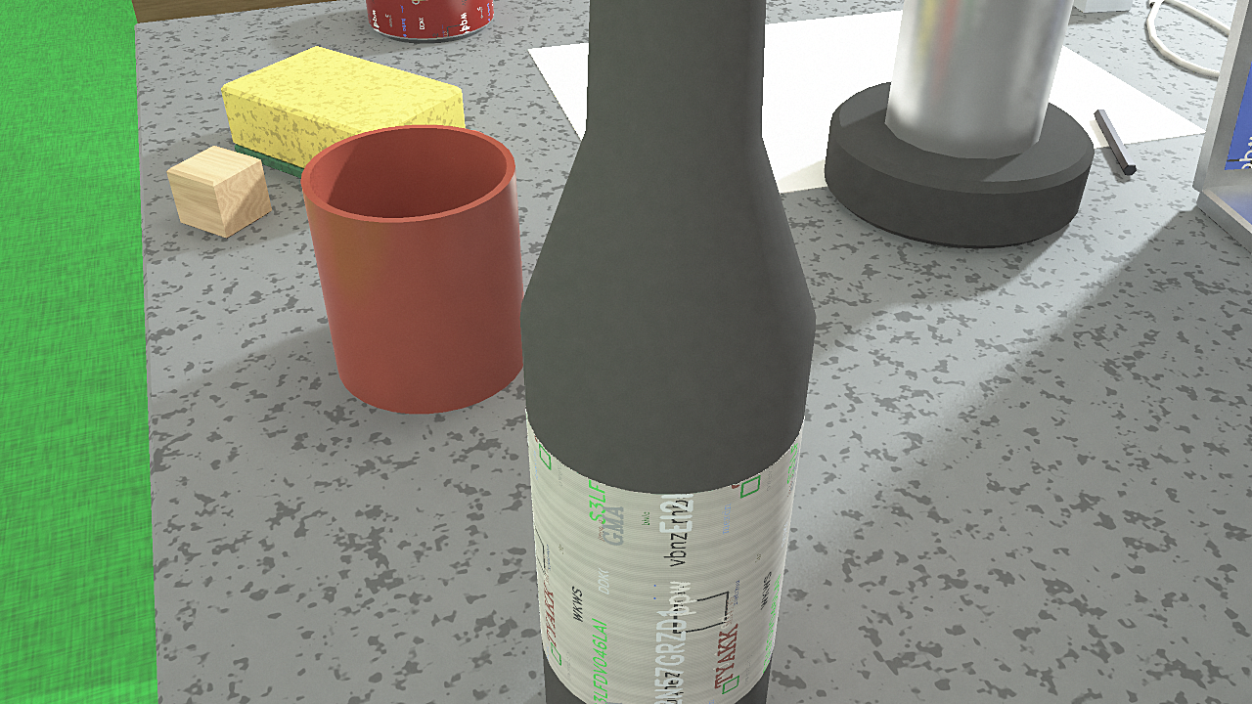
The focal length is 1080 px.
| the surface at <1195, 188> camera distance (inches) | 21.0 |
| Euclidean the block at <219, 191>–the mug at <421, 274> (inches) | 7.0 |
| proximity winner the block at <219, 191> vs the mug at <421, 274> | mug |
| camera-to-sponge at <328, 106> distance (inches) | 21.1 |
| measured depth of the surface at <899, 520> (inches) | 14.3 |
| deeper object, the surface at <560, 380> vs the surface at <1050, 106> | surface at <1050, 106> |
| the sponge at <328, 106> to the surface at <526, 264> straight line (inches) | 5.5 |
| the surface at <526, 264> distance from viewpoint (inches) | 19.4 |
